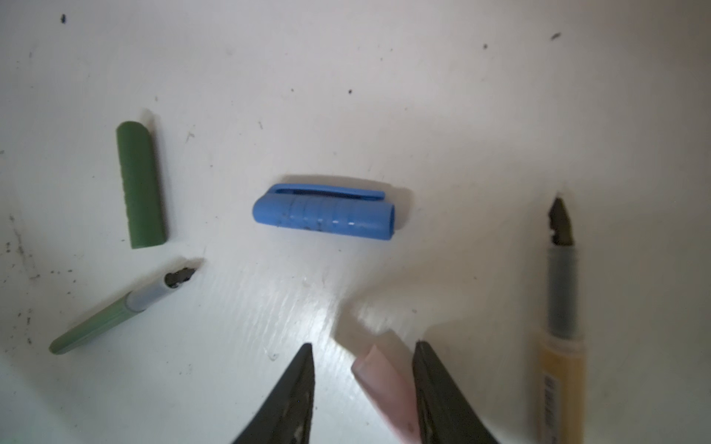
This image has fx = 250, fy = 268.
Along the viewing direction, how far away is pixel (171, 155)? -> About 4.9 inches from the camera.
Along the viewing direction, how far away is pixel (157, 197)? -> About 4.9 inches from the camera.
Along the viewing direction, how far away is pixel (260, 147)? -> About 4.3 inches from the camera.
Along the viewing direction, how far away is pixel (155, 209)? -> About 4.8 inches from the camera.
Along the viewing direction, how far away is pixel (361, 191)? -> About 3.7 inches from the camera.
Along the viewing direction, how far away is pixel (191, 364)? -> About 5.0 inches from the camera.
